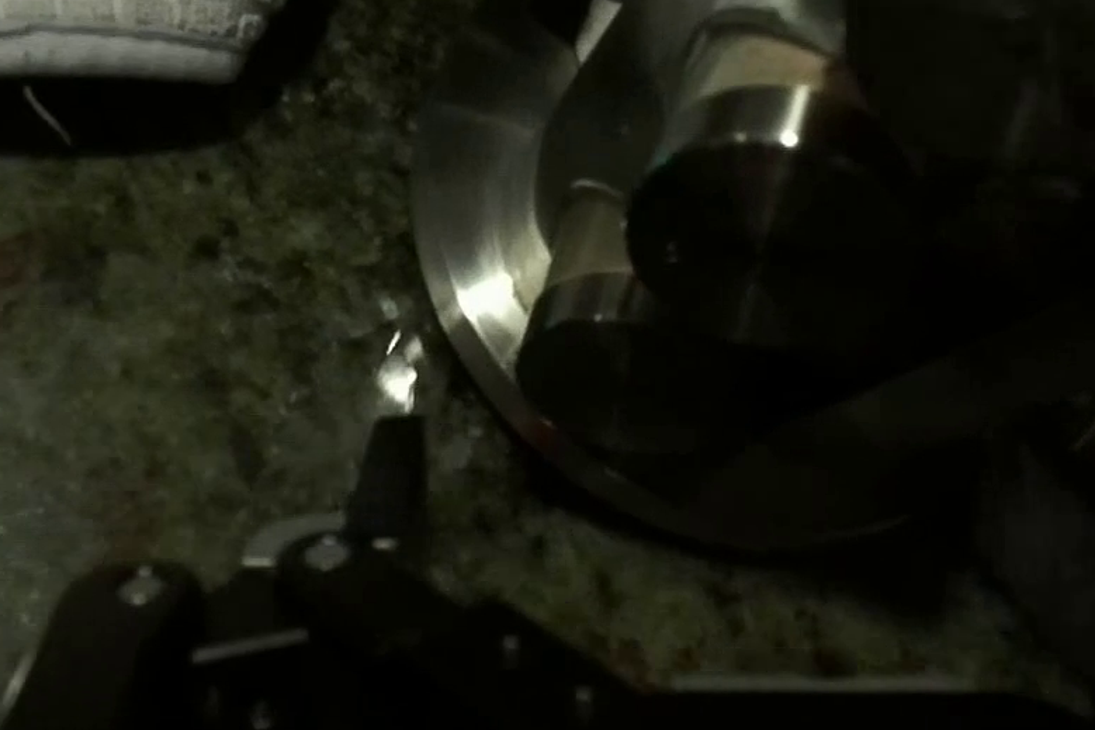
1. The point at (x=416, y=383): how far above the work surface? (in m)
Approximately 0.000 metres.
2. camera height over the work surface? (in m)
Approximately 0.249 metres.
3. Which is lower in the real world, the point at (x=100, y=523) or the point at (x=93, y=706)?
The point at (x=100, y=523).
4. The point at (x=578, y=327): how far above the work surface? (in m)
Approximately 0.084 metres.
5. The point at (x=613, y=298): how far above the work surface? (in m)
Approximately 0.090 metres.
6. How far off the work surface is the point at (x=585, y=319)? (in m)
Approximately 0.086 metres.
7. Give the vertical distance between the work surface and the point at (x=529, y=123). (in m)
Approximately 0.029 metres.
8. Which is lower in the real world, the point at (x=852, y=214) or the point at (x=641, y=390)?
The point at (x=641, y=390).
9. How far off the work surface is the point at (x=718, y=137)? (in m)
Approximately 0.140 metres.
